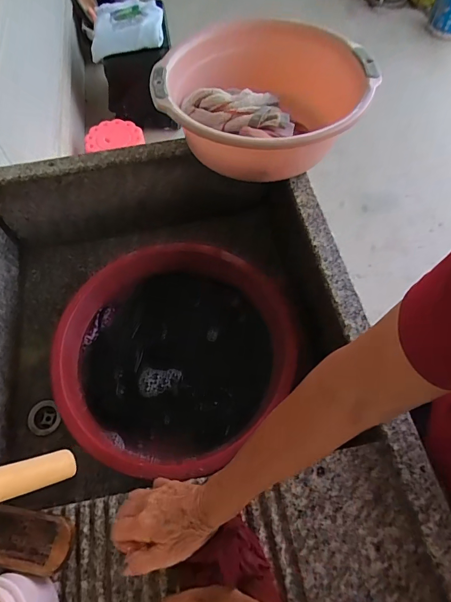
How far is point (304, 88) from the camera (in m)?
0.566
